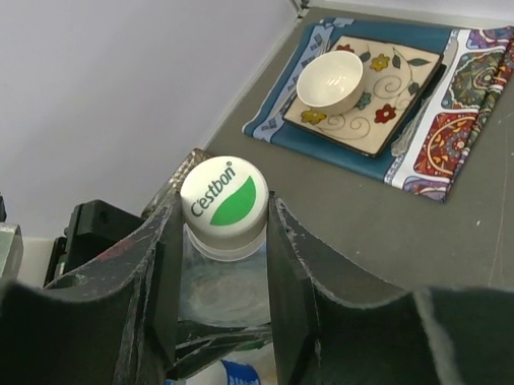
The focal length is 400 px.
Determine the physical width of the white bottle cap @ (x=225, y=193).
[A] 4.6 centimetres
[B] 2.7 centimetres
B

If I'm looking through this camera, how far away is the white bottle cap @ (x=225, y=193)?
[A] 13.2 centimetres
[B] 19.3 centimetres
A

